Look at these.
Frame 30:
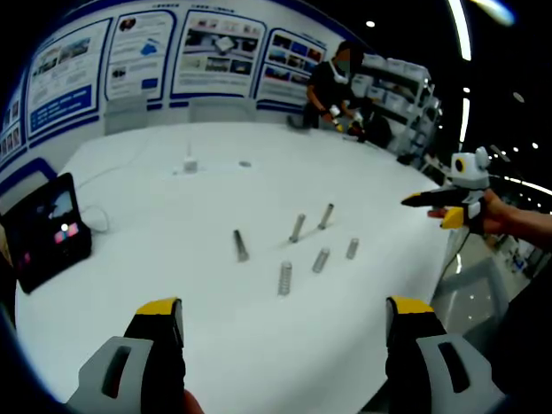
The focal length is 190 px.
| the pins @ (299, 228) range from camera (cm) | 31.3 |
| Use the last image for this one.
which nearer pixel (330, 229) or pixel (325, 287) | pixel (325, 287) |
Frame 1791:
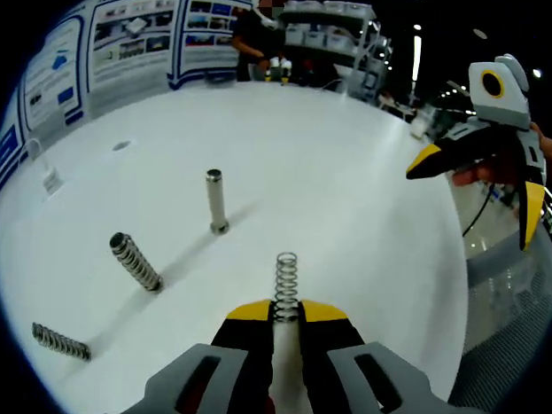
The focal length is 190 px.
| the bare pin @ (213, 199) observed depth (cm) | 13.3 |
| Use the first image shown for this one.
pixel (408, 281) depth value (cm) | 29.3 |
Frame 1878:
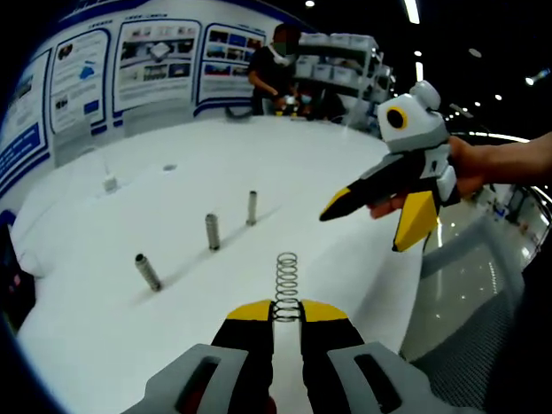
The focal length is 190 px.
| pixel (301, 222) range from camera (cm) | 32.2 |
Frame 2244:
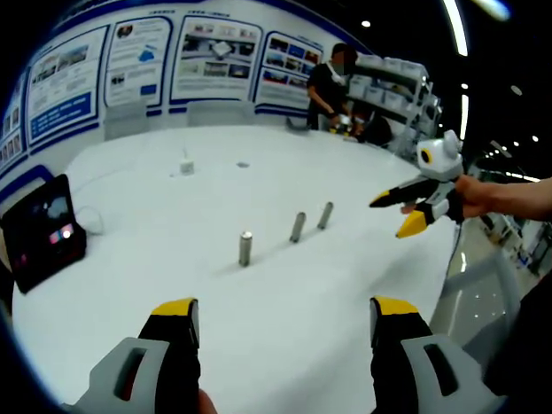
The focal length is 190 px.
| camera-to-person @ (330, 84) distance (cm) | 133.0 |
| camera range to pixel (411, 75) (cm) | 141.0 |
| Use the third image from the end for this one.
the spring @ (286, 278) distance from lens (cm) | 13.4 |
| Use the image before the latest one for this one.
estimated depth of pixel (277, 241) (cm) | 27.9 |
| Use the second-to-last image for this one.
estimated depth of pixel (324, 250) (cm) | 27.3 |
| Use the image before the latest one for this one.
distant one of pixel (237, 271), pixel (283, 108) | pixel (283, 108) |
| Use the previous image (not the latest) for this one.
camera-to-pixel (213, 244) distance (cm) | 24.0 |
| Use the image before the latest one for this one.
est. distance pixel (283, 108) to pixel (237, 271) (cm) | 145.4 |
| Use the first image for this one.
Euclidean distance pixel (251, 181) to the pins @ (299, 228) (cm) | 21.7 |
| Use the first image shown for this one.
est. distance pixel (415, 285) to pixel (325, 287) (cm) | 21.9 |
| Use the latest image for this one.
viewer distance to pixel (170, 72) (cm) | 131.3 |
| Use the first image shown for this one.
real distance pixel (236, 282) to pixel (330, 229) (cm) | 22.8 |
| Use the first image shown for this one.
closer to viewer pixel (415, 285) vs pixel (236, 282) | pixel (236, 282) |
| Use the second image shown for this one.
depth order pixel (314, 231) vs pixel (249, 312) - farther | pixel (314, 231) |
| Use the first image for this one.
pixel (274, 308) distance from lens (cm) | 22.1 |
